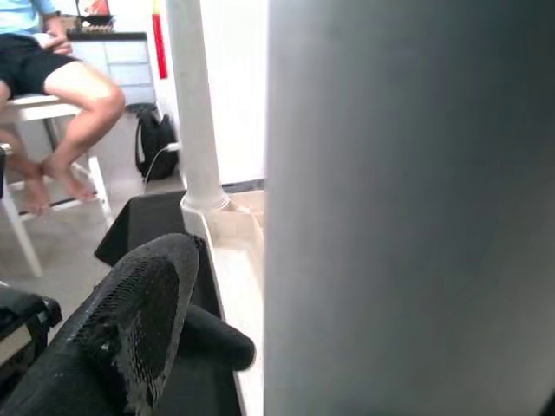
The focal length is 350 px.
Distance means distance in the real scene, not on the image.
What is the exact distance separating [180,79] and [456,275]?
1.250 feet

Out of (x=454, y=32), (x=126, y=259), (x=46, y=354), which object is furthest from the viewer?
(x=126, y=259)

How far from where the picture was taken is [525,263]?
3.8 centimetres

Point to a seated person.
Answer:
(62,87)

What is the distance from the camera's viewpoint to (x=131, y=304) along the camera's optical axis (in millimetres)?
64

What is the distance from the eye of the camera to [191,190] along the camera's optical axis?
41.2 cm

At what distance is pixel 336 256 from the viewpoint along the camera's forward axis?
0.133 feet

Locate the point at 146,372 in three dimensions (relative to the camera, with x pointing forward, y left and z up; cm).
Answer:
(6.2, 2.3, -3.0)

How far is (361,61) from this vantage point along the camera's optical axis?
0.033 m

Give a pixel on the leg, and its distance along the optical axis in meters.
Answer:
[408, 209], 0.036 meters

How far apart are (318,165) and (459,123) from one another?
1.4 cm

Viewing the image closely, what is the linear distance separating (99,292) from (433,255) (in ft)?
0.193

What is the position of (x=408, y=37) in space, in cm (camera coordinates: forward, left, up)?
(3.2, -1.2, 1.5)

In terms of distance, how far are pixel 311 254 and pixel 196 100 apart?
1.229 ft

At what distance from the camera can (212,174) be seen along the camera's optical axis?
0.414 m

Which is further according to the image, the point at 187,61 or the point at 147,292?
the point at 187,61

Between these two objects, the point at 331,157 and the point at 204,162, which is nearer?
the point at 331,157

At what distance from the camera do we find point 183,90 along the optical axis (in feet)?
1.235

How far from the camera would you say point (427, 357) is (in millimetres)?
42
